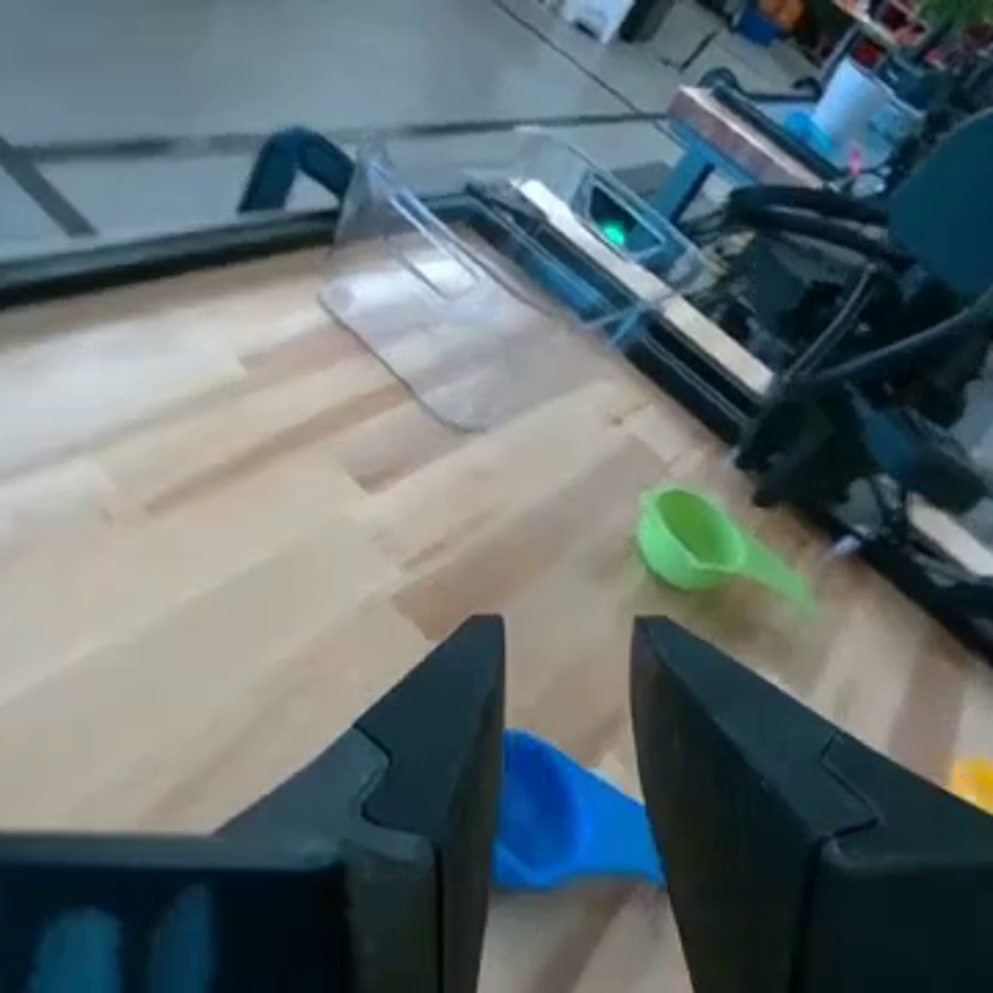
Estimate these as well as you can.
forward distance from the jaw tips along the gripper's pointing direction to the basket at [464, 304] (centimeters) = 43.0
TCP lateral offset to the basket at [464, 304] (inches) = 1.2 to the left
